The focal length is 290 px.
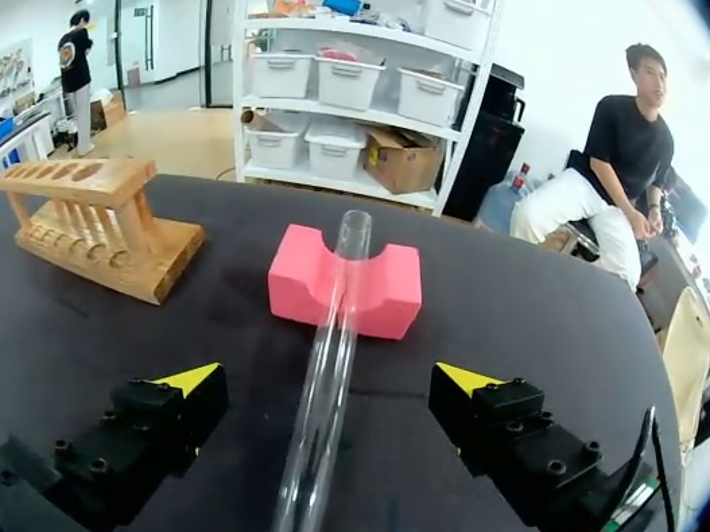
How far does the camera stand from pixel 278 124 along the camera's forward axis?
135.9 cm

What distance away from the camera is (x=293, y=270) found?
0.145 metres

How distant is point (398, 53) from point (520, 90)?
0.800 meters

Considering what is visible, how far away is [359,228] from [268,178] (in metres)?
1.448

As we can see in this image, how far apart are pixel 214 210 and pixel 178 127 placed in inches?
116.28

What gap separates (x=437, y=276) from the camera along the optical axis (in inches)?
8.54

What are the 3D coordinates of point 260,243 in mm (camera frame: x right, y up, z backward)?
(-71, 17, -207)

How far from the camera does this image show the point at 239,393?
12.7 cm

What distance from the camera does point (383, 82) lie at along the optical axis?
142.7cm

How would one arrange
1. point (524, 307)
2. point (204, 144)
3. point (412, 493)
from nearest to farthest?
1. point (412, 493)
2. point (524, 307)
3. point (204, 144)

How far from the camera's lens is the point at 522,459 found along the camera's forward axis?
0.148 ft

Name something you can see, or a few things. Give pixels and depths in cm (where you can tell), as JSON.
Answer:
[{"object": "rack", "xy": [100, 224]}, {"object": "pink foam block", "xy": [298, 278], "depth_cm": 14.3}, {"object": "clear test tube", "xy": [324, 372]}]

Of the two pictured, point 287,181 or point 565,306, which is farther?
point 287,181

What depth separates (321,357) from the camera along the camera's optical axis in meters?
0.123

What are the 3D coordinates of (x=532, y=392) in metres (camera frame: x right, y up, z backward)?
(0.053, -0.037, -0.066)

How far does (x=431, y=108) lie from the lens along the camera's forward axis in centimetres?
112.0

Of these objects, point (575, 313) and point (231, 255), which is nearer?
point (231, 255)

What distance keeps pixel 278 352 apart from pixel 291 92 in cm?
133.6
